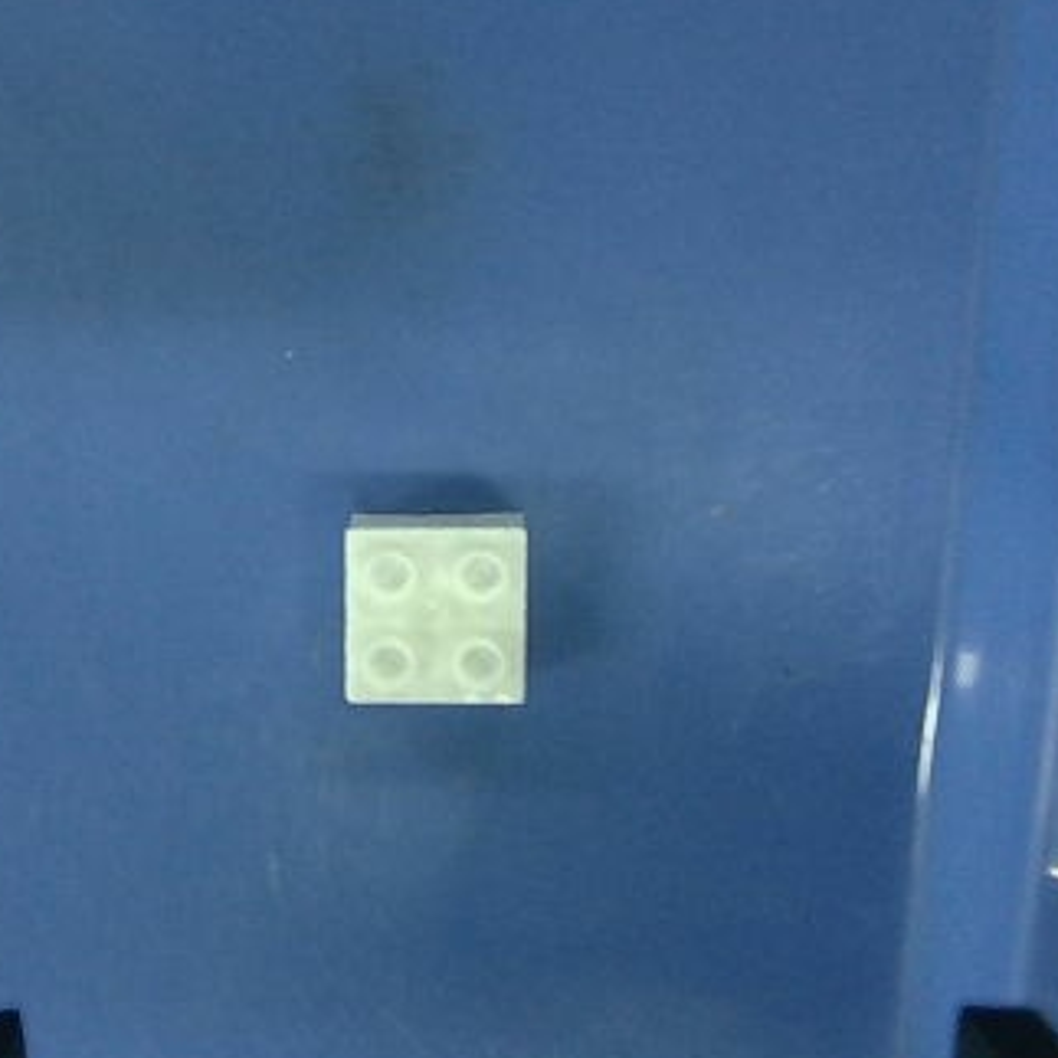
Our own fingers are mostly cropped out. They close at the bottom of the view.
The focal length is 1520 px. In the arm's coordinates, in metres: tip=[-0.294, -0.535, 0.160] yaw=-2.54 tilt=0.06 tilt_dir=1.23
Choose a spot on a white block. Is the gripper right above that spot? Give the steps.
White block: at (440, 584)
Spot straight below the gripper: (474, 676)
Gap right in the picture ≈ -0.006 m
Gap up in the picture ≈ 0.018 m
Picture right, in the arm's axes = (cos(yaw), sin(yaw)) = (cos(-2.54), sin(-2.54)) = (-0.824, -0.566)
Picture up, in the arm's axes = (-sin(yaw), cos(yaw)) = (0.566, -0.824)
Move = gap right * picture right + gap up * picture up = -0.006 * (-0.824, -0.566) + 0.018 * (0.566, -0.824) = (0.015, -0.011) m
New position = tip + move = (-0.294, -0.535) + (0.015, -0.011) = (-0.279, -0.546) m
Length of the move = sqrt(0.015^2 + (-0.011)^2) = 0.019 m
Lined up (within 0.02 m)? 0.019 < 0.02, so yes
